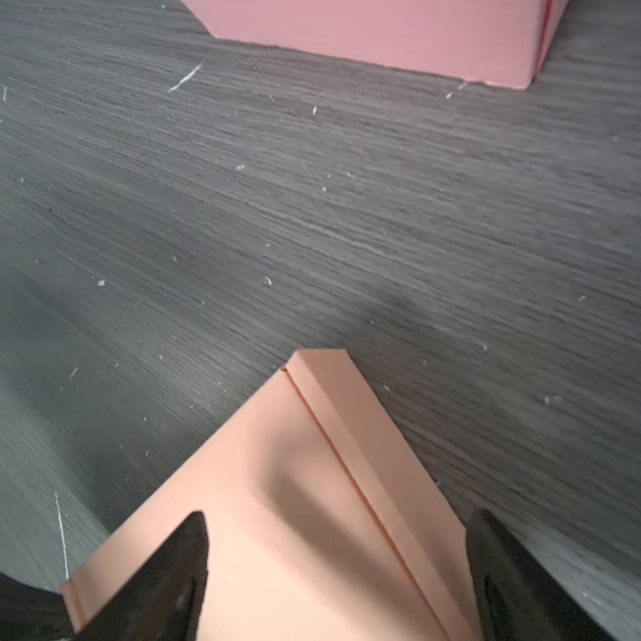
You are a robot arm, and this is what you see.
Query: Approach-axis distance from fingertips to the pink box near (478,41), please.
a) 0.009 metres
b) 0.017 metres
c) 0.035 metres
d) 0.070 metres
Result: d
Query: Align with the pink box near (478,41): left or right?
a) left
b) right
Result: b
